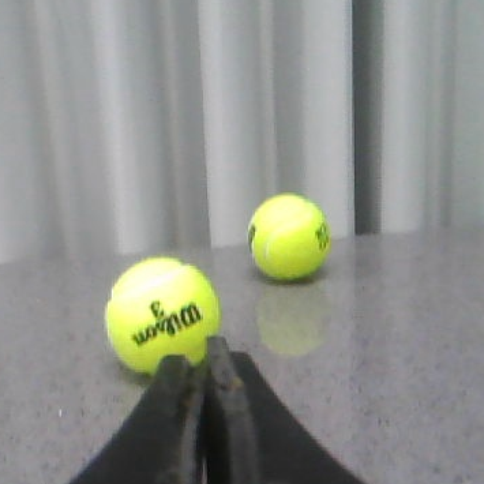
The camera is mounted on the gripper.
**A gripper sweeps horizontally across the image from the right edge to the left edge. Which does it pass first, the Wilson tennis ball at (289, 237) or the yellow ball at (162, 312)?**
the Wilson tennis ball

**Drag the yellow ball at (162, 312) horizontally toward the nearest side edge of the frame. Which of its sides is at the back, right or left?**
right

